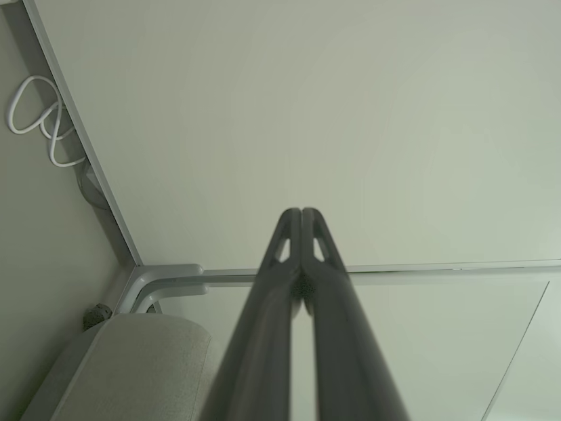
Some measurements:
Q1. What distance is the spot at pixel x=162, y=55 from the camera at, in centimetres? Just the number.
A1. 62.4

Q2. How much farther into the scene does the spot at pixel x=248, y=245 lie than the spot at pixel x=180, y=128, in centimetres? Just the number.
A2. 18.9

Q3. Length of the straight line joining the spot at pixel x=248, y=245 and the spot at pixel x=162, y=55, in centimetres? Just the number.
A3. 49.1

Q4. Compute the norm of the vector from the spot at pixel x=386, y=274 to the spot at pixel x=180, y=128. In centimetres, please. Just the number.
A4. 64.9

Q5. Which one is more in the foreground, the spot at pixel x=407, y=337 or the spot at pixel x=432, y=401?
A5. spot at pixel x=407, y=337

